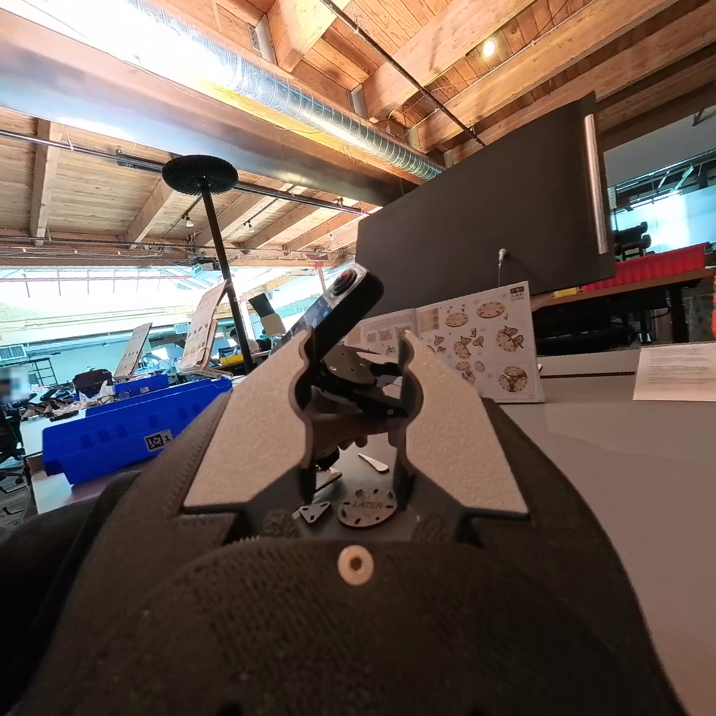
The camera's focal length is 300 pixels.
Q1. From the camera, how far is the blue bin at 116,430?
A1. I'd say 0.502 m.

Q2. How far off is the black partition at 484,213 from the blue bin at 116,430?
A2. Close to 0.713 m.

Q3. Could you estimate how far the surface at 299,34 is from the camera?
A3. The camera is 2.308 m from the surface at 299,34.

